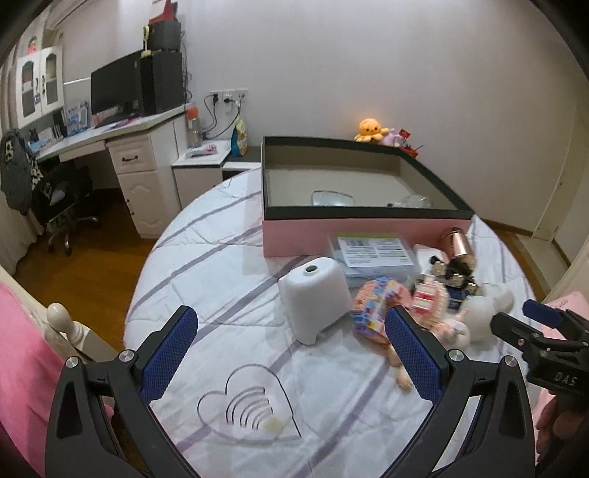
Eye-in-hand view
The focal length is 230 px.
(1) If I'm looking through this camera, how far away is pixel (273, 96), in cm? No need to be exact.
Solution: Approximately 118 centimeters
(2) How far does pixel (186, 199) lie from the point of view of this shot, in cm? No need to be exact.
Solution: Approximately 124 centimeters
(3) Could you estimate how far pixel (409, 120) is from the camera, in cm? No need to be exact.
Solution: Approximately 120 centimeters
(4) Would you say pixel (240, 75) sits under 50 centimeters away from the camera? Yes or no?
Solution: No
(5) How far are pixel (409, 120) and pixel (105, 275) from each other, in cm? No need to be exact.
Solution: Approximately 214 centimeters
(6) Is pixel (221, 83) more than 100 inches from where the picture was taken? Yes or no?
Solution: No
